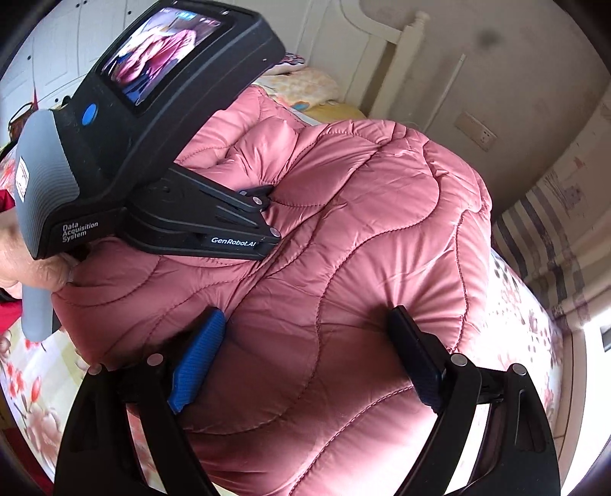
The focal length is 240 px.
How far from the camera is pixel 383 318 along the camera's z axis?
107 mm

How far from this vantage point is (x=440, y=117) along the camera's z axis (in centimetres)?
72.5

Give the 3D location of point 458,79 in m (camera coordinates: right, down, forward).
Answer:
(0.579, -0.659, 0.574)

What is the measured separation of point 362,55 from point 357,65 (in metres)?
0.058

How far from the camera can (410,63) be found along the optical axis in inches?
24.70

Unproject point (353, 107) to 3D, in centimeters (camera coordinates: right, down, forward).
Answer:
(19.8, -62.3, 86.3)

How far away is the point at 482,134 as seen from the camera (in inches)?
25.71

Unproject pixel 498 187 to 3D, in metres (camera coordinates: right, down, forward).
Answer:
(0.815, -0.275, 0.727)

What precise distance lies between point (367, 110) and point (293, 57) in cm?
39.7

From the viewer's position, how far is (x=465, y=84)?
567 mm

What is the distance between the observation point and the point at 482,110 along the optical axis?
59.3 centimetres

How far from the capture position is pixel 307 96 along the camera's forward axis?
0.745 metres

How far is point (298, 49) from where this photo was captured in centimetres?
81.6

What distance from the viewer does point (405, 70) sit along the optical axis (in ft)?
2.152
